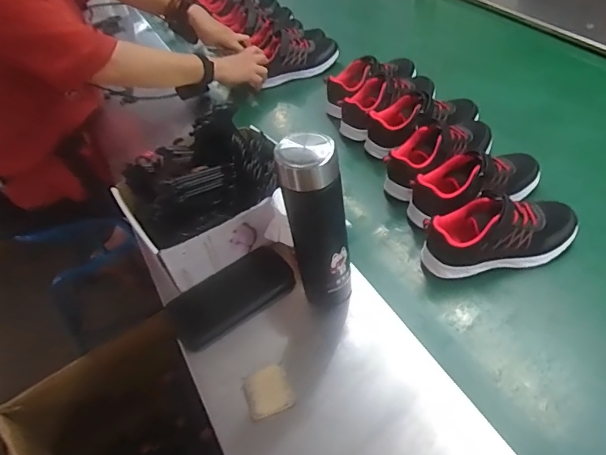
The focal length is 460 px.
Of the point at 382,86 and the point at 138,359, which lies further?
the point at 138,359

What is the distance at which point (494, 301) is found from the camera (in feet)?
1.906

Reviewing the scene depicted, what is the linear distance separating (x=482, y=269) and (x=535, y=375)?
15.3cm

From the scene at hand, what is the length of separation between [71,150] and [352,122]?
1.869 feet

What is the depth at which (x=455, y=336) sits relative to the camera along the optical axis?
1.801 feet

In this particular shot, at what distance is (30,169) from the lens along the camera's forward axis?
3.196 ft

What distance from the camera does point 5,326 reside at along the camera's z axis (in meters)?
1.399

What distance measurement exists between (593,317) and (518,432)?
0.181 meters

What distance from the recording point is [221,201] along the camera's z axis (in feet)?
2.056

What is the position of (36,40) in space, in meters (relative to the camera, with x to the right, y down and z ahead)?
(-0.369, -0.264, 0.698)

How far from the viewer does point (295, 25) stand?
1134mm

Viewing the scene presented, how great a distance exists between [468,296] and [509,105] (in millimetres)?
438

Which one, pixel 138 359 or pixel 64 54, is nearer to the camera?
pixel 64 54

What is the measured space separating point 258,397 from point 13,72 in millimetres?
634

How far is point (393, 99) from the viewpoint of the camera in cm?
82.6

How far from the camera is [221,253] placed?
0.619 metres

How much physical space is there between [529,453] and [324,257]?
298 mm

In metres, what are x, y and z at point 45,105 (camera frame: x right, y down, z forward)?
(-0.439, -0.211, 0.857)

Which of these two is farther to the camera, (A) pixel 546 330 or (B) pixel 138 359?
(B) pixel 138 359

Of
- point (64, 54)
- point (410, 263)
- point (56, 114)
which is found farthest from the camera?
point (56, 114)

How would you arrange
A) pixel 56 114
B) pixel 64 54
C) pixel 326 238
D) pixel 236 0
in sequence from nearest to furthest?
pixel 326 238 < pixel 64 54 < pixel 56 114 < pixel 236 0

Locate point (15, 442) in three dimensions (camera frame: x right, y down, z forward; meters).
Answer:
(-0.481, 0.364, 0.849)

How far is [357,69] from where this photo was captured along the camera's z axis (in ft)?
2.967
